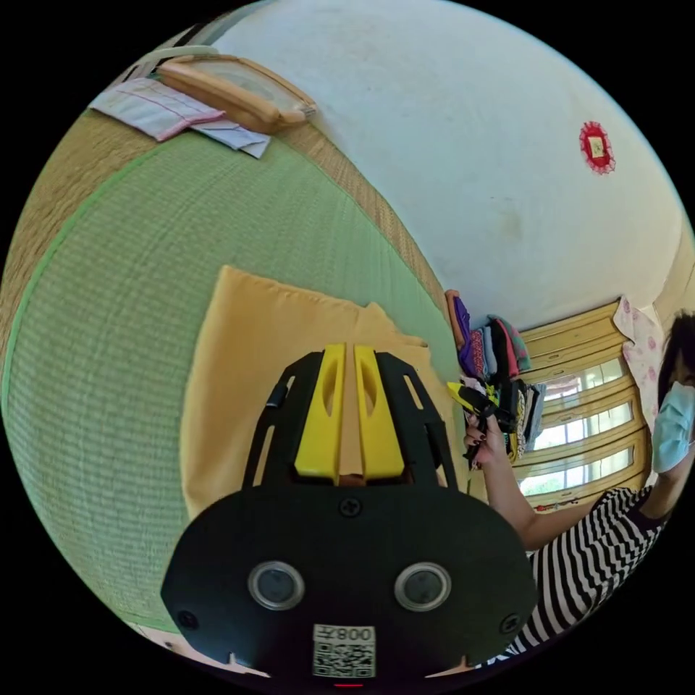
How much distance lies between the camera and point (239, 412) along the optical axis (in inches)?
7.00

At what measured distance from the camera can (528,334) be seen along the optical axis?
5.834 feet

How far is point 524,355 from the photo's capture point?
1417mm

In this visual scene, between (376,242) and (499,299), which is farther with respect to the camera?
(499,299)

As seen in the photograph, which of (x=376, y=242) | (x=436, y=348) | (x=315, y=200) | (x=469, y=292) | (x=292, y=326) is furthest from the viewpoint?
(x=469, y=292)

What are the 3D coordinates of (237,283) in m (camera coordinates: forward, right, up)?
(0.202, -0.125, 0.080)

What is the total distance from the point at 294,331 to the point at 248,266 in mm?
103

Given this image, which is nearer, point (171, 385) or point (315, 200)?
point (171, 385)

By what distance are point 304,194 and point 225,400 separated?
1.373 ft

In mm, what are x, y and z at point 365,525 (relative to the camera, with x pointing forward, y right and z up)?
(43, 5, -45)

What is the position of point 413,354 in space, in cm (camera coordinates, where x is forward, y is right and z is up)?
(48.7, 16.0, 0.1)

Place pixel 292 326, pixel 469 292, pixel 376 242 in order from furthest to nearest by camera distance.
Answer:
pixel 469 292, pixel 376 242, pixel 292 326

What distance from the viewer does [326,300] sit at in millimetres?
306

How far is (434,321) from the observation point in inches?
34.05

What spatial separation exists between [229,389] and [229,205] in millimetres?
250

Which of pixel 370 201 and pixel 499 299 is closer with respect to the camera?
pixel 370 201

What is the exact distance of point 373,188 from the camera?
70.2 centimetres

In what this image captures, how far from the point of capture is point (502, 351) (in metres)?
1.495

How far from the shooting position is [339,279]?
372 millimetres

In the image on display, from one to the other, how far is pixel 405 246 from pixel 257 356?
2.714 feet

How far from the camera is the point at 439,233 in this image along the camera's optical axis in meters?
0.923

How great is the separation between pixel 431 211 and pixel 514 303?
4.120ft

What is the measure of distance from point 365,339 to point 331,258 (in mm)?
171
